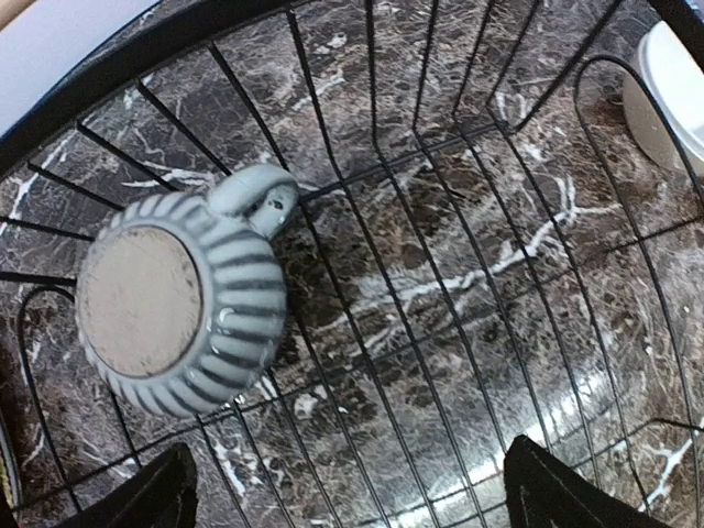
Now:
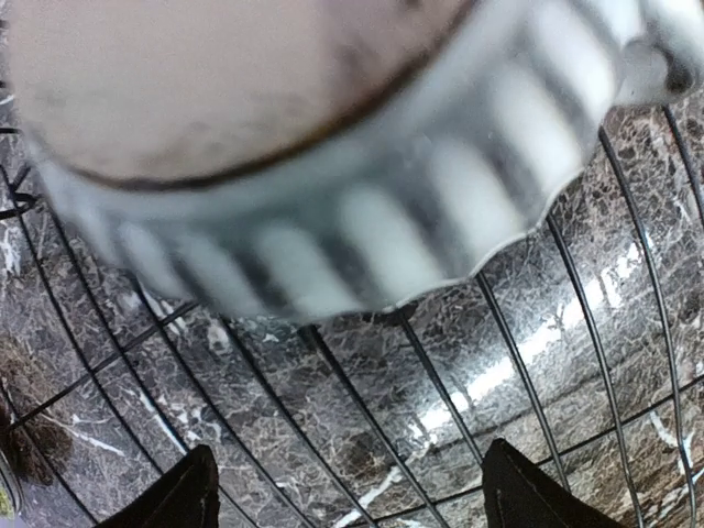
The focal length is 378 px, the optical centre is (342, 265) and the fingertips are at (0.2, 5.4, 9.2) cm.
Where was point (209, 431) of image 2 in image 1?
[272, 477]
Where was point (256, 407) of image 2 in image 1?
[318, 459]
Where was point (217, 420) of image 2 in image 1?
[282, 468]
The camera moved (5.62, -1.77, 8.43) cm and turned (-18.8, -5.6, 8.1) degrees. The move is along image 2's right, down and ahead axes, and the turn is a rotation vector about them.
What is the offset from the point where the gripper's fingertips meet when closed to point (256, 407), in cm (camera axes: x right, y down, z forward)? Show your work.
In image 1: (318, 459)
Lens distortion: significant, but it mostly cancels in the depth
Corrected for the turn = (318, 459) rotated by (18.8, 5.6, -8.1) degrees = (372, 320)
Parallax in x = 372 − 256 = 116 px
Pixels from centre = 372 − 342 = 30 px
Depth = (focal length × move right − pixels from centre × move ahead) / parallax = (378 × 5.62 − 30 × 8.43) / 116 = (2124.36 − 252.9) / 116 = 1871.46 / 116 = 16.1 cm
Right of the camera ≈ -3.9 cm
Down from the camera ≈ 6.5 cm
From the fingertips = (right, down, depth) − fingertips = (-3.9, 6.5, 16.1) − (0.2, 5.4, 9.2) = (-4.1, 1.1, 6.9) cm
Between the fingers? no
